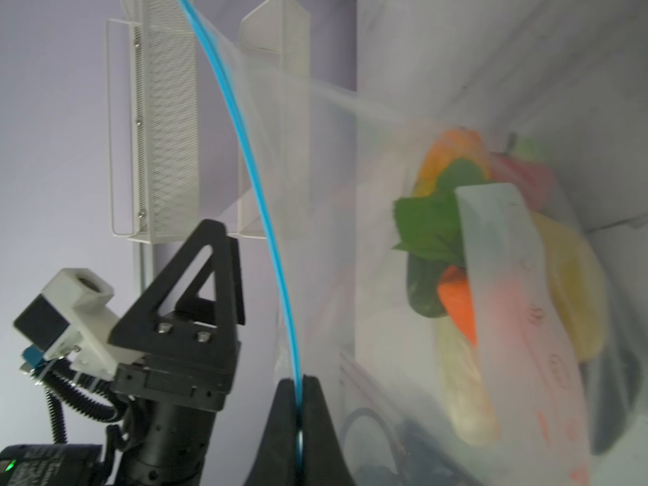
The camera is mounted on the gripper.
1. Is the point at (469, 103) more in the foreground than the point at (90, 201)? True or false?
true
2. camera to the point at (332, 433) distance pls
7.0 cm
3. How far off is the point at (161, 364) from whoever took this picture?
13.3 cm
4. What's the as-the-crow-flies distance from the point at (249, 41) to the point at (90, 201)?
37.1 cm
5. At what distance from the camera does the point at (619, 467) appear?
22.8 cm
